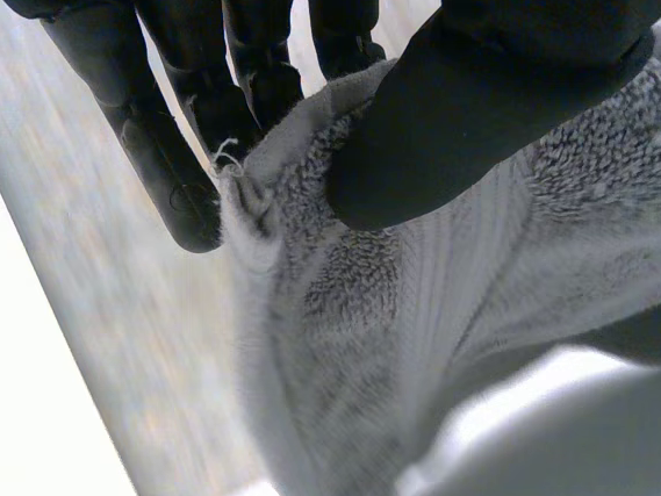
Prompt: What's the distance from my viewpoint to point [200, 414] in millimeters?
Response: 591 millimetres

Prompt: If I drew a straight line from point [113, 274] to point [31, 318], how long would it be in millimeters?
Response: 104 millimetres

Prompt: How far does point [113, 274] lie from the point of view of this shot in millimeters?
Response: 592 millimetres

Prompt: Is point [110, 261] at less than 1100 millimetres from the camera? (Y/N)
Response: Y

